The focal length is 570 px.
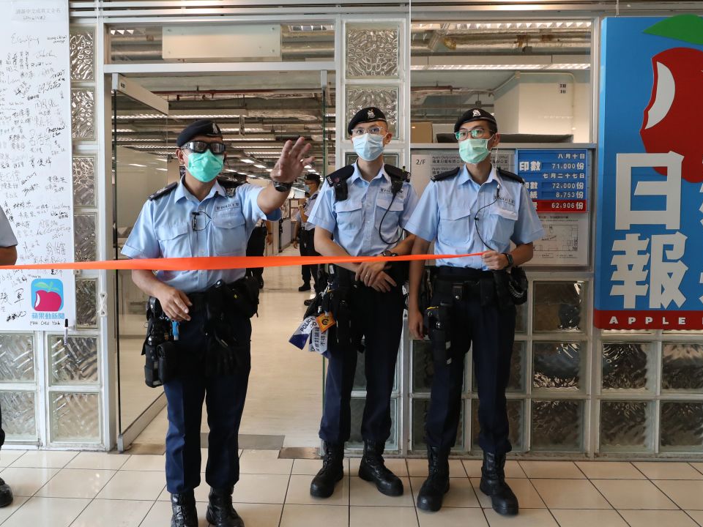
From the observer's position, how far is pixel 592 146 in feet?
10.3

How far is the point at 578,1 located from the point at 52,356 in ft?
11.5

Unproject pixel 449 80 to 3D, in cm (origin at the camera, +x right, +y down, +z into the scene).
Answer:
(119, -225, 715)

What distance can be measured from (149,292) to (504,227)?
1562 mm

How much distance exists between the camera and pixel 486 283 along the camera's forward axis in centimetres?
253

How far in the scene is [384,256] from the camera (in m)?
2.54

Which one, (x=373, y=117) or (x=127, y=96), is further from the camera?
(x=127, y=96)

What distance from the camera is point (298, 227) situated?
893cm

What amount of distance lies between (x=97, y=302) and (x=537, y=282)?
2.46 metres

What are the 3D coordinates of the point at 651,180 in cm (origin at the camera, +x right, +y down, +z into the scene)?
(155, -43, 309)

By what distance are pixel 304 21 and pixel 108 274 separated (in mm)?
1784

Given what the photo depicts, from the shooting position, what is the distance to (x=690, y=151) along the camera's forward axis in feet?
10.1

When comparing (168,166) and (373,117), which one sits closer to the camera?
(373,117)

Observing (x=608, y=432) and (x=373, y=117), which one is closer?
(x=373, y=117)

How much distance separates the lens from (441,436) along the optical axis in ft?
8.80

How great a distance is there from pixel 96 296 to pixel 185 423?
1.36 metres

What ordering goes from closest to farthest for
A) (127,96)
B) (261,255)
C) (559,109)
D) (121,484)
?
(261,255) < (121,484) < (127,96) < (559,109)

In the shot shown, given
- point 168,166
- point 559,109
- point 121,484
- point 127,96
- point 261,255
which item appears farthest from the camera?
point 559,109

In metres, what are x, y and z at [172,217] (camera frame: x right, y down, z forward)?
(-0.70, -0.18, 2.21)

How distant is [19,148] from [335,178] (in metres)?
1.80

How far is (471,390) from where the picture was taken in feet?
10.6

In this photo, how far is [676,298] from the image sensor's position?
3.16 meters

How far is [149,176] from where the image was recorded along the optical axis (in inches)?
152
